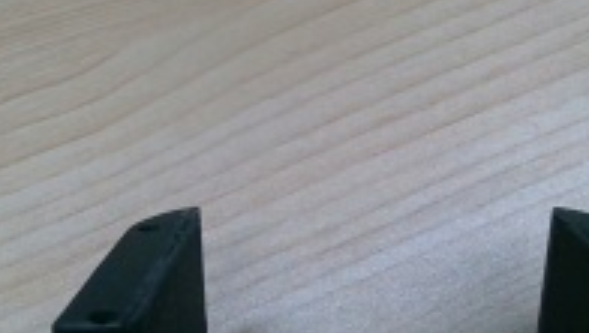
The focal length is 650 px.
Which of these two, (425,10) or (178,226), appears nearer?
(178,226)

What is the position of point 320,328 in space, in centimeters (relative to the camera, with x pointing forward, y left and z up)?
(11.2, -0.4, -2.8)

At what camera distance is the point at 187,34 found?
159 millimetres

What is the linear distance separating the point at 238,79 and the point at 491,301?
2.89 inches

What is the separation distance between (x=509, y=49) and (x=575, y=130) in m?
0.025

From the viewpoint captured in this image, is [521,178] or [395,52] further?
[395,52]

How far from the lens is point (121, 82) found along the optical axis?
0.152m

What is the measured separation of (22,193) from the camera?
13.6cm

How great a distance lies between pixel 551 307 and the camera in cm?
9.6

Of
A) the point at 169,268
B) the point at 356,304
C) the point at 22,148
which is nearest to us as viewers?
the point at 169,268

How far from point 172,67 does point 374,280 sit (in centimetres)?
7.1

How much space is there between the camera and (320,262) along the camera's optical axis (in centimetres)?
11.9

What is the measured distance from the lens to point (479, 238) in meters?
0.119

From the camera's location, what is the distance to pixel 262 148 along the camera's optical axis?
0.447 feet

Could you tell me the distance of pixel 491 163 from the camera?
0.419ft

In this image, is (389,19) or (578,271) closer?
(578,271)

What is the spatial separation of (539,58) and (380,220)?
54 millimetres

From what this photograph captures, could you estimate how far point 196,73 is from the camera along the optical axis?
15.1cm

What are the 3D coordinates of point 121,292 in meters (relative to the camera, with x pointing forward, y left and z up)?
(0.074, 0.020, -0.014)

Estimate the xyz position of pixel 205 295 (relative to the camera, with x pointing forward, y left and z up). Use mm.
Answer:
(118, 16, -24)

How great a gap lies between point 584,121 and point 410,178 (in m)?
0.038

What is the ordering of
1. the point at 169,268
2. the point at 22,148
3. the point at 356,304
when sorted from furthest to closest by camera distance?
the point at 22,148, the point at 356,304, the point at 169,268
